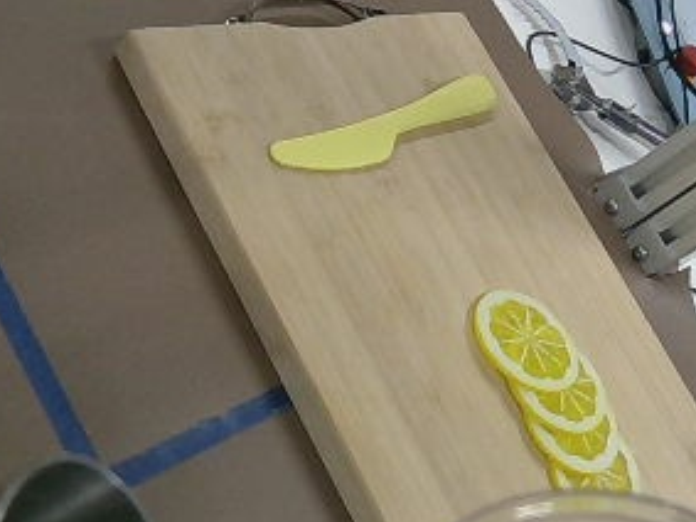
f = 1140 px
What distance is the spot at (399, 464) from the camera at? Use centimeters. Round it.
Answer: Approximately 47 centimeters.
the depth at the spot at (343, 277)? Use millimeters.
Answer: I'd estimate 503 millimeters.
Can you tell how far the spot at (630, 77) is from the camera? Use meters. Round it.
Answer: Its depth is about 1.00 meters.
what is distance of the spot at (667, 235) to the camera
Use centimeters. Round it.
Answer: Estimated at 65 centimeters.
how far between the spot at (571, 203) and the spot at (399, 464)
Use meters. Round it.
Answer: 0.23 meters
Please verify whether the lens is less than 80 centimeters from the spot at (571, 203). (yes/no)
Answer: yes
